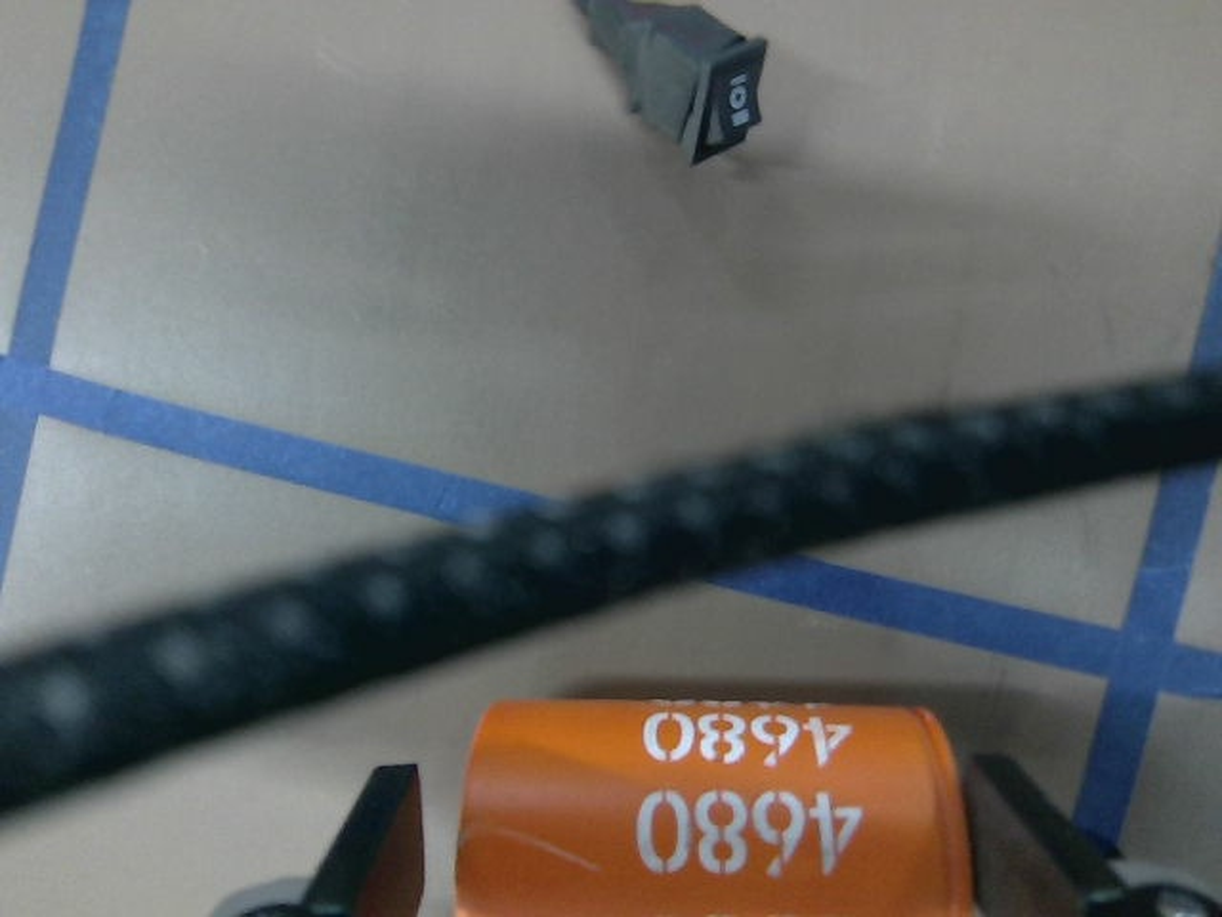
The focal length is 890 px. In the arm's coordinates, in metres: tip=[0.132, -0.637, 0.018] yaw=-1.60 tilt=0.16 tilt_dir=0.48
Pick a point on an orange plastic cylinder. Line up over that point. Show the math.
Orange plastic cylinder: at (608, 807)
Going straight down, the gripper lands at: (684, 779)
Gap right in the image ≈ -0.012 m
Gap up in the image ≈ 0.004 m
Image right, in the arm's axes = (cos(yaw), sin(yaw)) = (cos(-1.60), sin(-1.60)) = (-0.029, -1.000)
Image up, in the arm's axes = (-sin(yaw), cos(yaw)) = (1.000, -0.029)
Move = gap right × image right + gap up × image up = -0.012 × (-0.029, -1.000) + 0.004 × (1.000, -0.029) = (0.004, 0.012) m
New position = tip + move = (0.132, -0.637) + (0.004, 0.012) = (0.136, -0.625) m
Length of the move = √(0.004² + 0.012²) = 0.013 m
Lined up to begin with (within 0.02 m)? 0.013 < 0.02, so yes
